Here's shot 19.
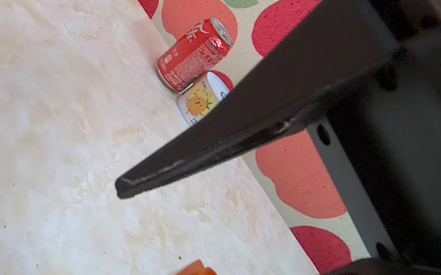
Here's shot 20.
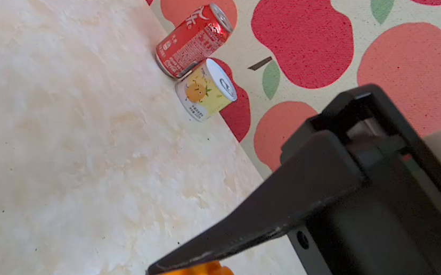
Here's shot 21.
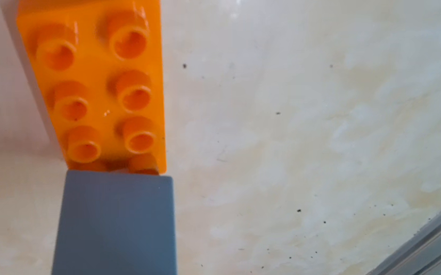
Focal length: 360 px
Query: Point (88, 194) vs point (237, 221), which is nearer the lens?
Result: point (88, 194)
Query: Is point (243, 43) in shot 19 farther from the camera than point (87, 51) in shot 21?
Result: yes
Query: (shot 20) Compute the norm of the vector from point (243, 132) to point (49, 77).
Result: 48.8 centimetres
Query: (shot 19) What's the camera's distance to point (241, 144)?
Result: 11.8 centimetres
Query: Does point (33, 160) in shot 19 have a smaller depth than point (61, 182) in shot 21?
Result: no
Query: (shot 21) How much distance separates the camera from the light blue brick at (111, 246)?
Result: 8.9 centimetres
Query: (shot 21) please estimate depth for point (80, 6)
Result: 7.0 centimetres
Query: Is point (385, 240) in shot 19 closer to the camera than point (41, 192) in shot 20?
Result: yes
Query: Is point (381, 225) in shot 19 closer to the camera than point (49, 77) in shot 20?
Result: yes
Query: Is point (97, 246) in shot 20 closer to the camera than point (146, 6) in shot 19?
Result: yes
